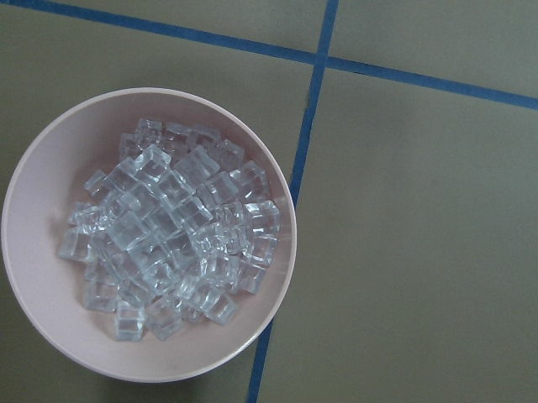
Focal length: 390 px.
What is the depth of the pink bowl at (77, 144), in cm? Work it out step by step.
Physical size ≈ 20.1 cm
Opposite edges: (148, 88), (148, 381)
Size in the image = 381 − 88 = 293 px
Depth = focal length × physical size ÷ size in the image = 390 × 20.1 ÷ 293 = 26.8 cm
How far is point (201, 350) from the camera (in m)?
0.295
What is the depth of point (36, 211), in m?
0.291
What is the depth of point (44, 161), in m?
0.276
